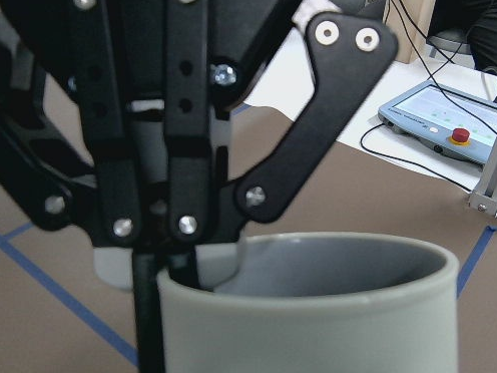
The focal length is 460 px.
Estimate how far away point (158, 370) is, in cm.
13.1
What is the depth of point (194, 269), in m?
0.13
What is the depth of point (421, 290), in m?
0.10
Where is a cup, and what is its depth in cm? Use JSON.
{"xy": [329, 322], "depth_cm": 9.5}
